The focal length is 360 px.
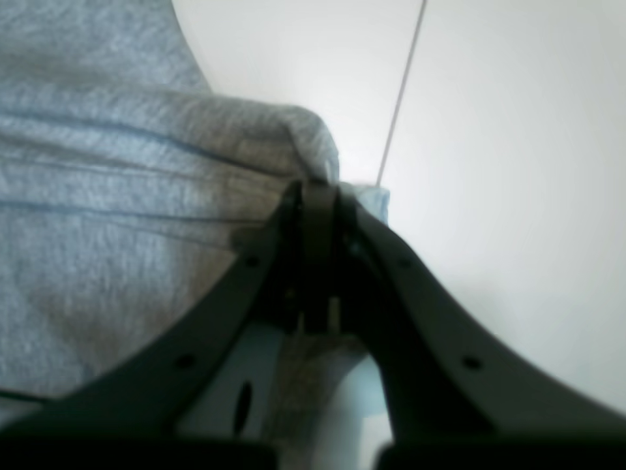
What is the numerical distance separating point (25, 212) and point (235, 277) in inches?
4.36

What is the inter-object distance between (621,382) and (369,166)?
0.162m

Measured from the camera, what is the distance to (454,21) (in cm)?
14.6

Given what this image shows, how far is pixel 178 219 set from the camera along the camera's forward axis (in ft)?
0.449

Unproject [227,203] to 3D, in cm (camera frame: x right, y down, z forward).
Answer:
(-3.1, -1.2, 13.4)

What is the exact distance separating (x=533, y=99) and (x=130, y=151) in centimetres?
16.5

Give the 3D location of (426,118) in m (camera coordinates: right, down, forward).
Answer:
(0.049, -0.050, 0.151)

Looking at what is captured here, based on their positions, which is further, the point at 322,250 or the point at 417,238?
the point at 417,238

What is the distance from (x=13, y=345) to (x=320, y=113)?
0.156 meters

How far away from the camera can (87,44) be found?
13.5 cm

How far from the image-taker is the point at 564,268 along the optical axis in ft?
0.518

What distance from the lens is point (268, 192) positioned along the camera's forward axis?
13.3 centimetres

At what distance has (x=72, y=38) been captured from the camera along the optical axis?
0.135m

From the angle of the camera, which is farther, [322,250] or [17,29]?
[17,29]

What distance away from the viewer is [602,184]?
15.3 cm

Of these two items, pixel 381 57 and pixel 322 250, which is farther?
pixel 381 57

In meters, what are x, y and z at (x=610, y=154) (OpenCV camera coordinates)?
(0.132, -0.036, 0.151)

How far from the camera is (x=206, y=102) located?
13.0 centimetres

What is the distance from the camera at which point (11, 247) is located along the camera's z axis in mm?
142

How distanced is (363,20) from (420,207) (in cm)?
8.1

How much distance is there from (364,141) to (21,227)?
13.9cm
